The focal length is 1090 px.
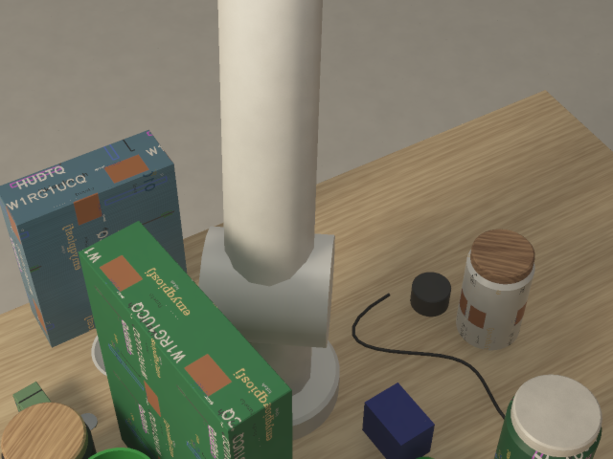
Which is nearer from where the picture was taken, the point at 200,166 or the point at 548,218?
the point at 548,218

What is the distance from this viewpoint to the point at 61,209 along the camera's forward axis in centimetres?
102.9

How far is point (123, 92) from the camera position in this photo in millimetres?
2460

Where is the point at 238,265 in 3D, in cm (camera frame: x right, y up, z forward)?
(-6.0, -3.1, 94.8)

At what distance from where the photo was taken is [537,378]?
3.206 feet

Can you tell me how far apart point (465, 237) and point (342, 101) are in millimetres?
1222

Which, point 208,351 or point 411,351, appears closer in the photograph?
point 208,351

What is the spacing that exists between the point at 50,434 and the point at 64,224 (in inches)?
7.96

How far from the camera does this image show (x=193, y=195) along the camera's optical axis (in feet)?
7.372

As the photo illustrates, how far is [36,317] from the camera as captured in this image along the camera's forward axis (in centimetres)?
117.0

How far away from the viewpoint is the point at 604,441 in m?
1.082

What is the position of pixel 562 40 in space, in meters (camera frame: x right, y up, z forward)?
(0.616, 0.455, 2.599)

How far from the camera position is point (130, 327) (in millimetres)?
846

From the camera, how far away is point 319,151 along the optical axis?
7.666ft

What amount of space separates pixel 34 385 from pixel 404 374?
14.76 inches

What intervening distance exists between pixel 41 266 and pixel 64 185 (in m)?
0.085

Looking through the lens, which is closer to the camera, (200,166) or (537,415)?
(537,415)

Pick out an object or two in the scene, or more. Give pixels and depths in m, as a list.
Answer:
- jar [551,421]: 0.947 m
- block [397,425]: 1.035 m
- box [84,217]: 1.052 m
